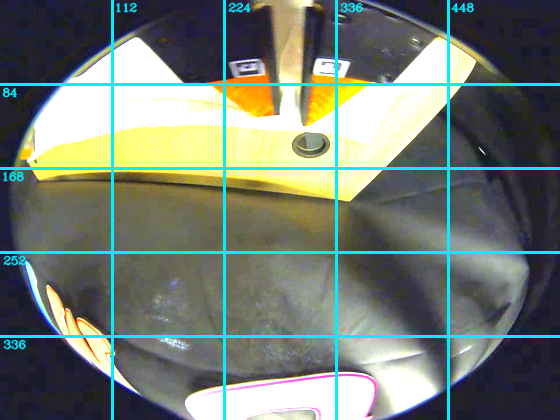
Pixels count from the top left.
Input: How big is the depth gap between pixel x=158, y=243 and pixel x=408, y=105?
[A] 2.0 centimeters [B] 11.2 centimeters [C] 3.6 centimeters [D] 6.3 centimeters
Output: D
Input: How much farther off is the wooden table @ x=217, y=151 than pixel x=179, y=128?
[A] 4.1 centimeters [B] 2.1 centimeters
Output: A
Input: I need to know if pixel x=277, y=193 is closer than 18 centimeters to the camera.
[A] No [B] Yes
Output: A
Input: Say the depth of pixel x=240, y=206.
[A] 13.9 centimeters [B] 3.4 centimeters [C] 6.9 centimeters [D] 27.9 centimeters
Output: D
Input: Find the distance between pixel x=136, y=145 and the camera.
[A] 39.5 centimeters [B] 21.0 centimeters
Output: B
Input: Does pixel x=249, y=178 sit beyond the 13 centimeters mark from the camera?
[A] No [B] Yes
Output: B
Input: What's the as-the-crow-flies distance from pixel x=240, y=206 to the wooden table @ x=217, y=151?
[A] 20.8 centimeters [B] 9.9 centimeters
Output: B
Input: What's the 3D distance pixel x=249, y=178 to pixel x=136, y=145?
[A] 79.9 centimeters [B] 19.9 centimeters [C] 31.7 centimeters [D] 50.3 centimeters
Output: B
